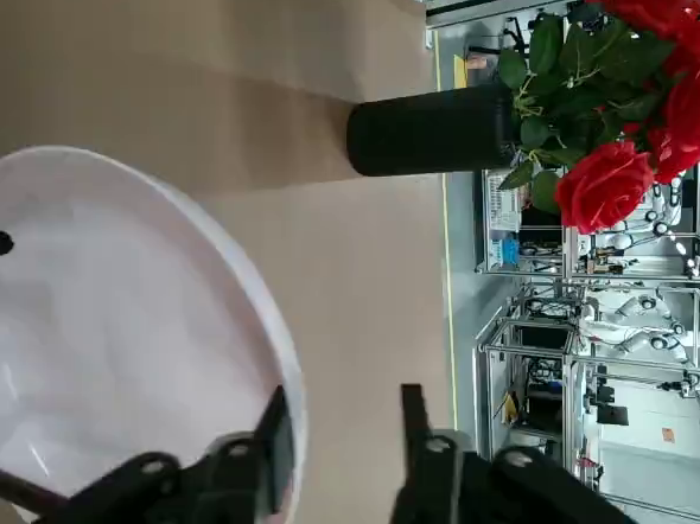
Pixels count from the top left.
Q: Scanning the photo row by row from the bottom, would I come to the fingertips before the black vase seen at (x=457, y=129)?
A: yes
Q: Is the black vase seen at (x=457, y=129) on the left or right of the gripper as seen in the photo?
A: right
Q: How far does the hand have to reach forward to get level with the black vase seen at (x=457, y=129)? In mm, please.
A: approx. 362 mm
